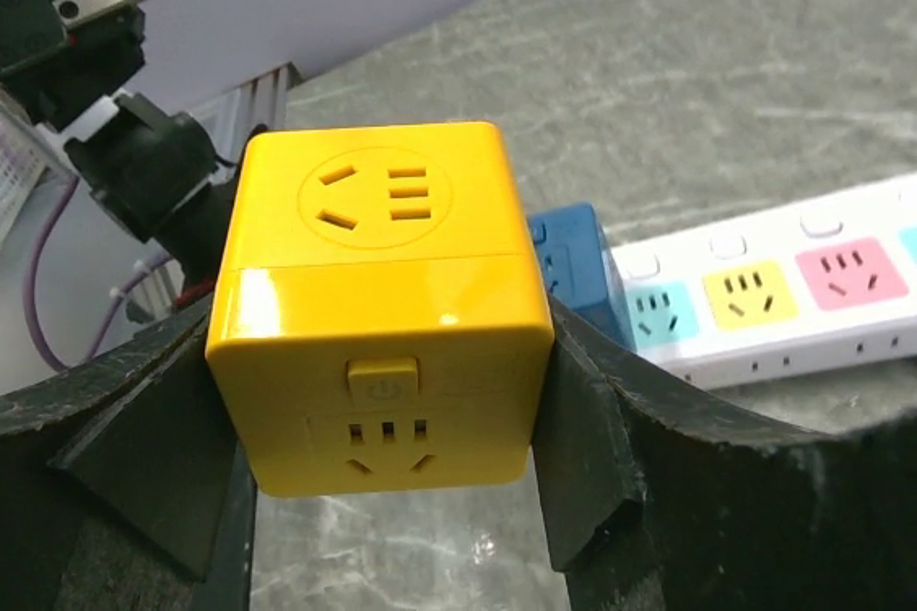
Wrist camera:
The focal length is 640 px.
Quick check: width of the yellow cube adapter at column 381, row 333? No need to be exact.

6 centimeters

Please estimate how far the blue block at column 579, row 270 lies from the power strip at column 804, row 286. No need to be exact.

11 centimeters

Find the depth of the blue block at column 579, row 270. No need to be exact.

27 centimeters

